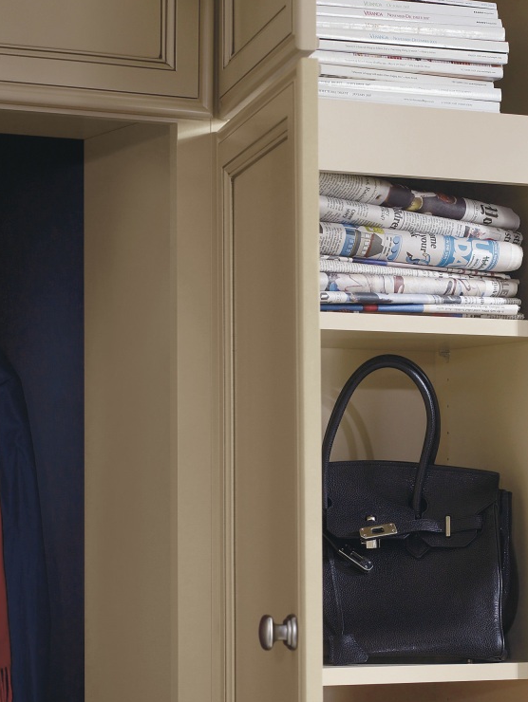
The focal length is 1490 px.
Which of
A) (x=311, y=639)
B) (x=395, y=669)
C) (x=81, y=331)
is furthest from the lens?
(x=81, y=331)

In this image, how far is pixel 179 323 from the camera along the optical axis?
202cm

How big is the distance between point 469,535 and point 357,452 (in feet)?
1.13

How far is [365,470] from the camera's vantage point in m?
2.10

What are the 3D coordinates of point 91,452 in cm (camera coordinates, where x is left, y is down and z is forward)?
(27, 16, 232)

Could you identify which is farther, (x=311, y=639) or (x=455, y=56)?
(x=455, y=56)

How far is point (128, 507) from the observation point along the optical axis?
7.13ft

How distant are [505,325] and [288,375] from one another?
0.52 metres

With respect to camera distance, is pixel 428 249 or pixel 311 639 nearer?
pixel 311 639

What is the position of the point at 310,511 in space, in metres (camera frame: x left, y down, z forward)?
(-0.05, 0.17, 1.61)

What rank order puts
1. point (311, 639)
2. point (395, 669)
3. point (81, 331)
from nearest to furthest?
point (311, 639) < point (395, 669) < point (81, 331)

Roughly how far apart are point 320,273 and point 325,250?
109 mm

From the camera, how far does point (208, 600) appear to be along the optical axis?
201 centimetres

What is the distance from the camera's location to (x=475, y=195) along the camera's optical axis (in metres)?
2.23

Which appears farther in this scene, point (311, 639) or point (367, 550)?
point (367, 550)

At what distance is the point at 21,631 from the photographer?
2209 mm

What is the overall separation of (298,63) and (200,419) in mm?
570

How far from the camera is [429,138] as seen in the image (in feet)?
6.70

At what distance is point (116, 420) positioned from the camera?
7.29 feet

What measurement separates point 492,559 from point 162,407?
507mm

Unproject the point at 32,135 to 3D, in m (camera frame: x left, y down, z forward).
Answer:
(0.34, -0.32, 2.26)

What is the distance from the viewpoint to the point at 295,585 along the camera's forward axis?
1628mm

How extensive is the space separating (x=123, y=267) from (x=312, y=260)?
0.65m
